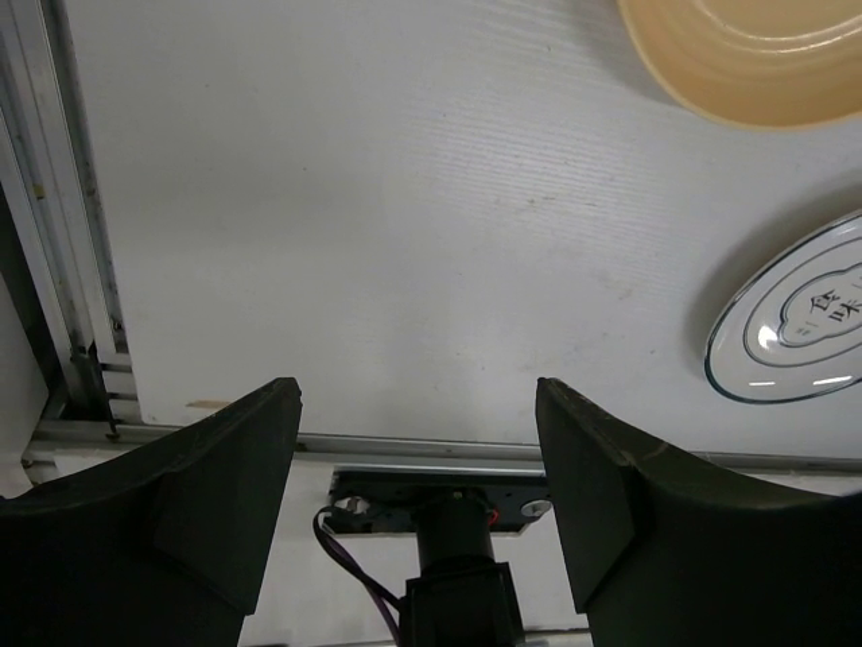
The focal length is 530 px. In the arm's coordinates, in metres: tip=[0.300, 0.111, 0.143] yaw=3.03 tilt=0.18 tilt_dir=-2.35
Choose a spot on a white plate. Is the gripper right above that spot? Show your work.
White plate: pixel (785, 343)
Where the gripper would land: (390, 177)
Offset right in the picture ≈ 0.269 m
Offset up in the picture ≈ -0.143 m
Picture right, in the arm's axes = (cos(yaw), sin(yaw)) = (cos(3.03), sin(3.03)) = (-0.994, 0.111)
Picture up, in the arm's axes = (-sin(yaw), cos(yaw)) = (-0.111, -0.994)
Move = offset right * picture right + offset up * picture up = 0.269 * (-0.994, 0.111) + (-0.143) * (-0.111, -0.994) = (-0.252, 0.172) m
Target = tip + move = (0.300, 0.111) + (-0.252, 0.172) = (0.048, 0.283) m
Distance to move = sqrt((-0.252)^2 + 0.172^2) = 0.305 m
Lined up (within 0.02 m)? 0.305 >= 0.02, so no
